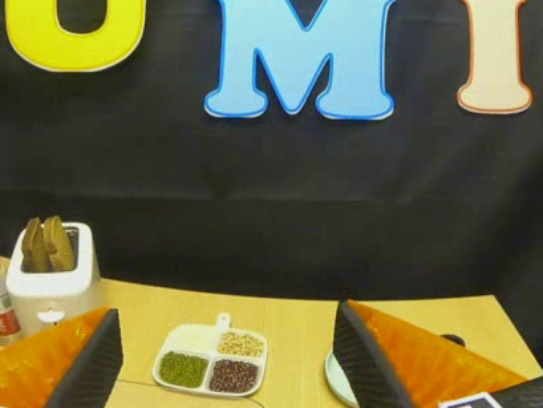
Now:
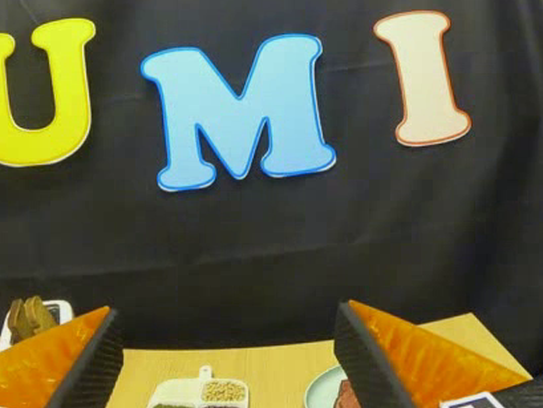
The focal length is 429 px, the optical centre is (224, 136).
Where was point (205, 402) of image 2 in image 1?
[220, 354]
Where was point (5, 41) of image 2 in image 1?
out of view
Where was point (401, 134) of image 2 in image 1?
[462, 97]
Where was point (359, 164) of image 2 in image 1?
[415, 118]
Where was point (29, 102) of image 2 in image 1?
[79, 5]
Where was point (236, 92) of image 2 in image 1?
[303, 23]
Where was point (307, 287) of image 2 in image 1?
[341, 240]
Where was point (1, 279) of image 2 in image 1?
[21, 193]
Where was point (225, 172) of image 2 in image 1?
[277, 104]
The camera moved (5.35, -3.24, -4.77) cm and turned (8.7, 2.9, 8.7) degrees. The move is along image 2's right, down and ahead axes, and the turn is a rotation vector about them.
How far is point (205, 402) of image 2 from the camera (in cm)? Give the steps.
In image 1: (220, 354)
Lens distortion: too large to triangulate
Depth: about 54.4 cm
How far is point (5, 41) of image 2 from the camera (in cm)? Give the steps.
In image 1: out of view, so can't triangulate
Depth: about 76.9 cm
